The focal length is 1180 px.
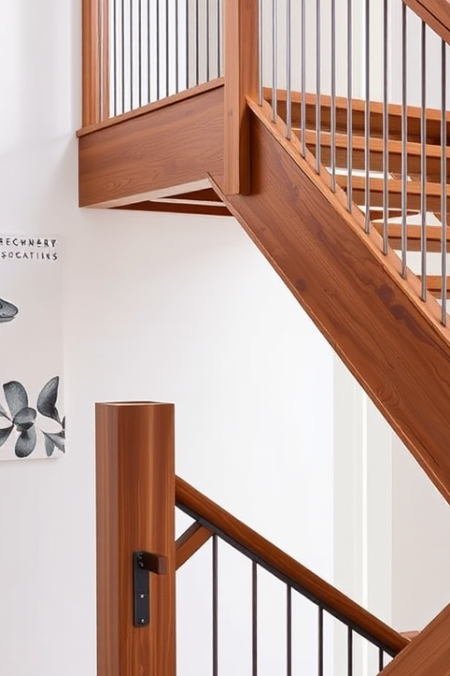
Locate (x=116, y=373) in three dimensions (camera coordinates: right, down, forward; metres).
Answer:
(-0.42, 0.14, 4.54)

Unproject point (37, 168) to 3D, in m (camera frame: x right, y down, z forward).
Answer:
(-0.69, -0.62, 4.37)

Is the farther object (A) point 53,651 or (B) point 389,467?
(B) point 389,467

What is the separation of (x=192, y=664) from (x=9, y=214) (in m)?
1.88

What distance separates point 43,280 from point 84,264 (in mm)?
192

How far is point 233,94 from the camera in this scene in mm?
3253

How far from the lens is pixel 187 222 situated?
4688mm

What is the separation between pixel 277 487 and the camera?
4907 mm

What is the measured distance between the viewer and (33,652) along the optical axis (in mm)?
4315

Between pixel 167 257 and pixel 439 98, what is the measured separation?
1.19 meters

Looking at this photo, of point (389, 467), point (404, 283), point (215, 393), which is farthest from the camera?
point (389, 467)

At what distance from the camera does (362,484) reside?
5902 millimetres

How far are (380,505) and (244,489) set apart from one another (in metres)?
1.29

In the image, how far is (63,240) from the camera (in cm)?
441

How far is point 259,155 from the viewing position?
321 cm

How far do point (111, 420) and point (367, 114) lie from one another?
1.03m

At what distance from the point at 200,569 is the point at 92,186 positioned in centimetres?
156

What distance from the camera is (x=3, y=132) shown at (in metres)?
4.30

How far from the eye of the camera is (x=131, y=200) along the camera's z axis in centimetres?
403

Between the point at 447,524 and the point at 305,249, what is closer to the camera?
the point at 305,249

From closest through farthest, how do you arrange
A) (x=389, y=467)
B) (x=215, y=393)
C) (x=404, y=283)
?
(x=404, y=283)
(x=215, y=393)
(x=389, y=467)

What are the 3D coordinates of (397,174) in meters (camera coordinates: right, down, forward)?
(0.51, -0.49, 3.53)

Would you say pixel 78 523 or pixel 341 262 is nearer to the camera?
pixel 341 262
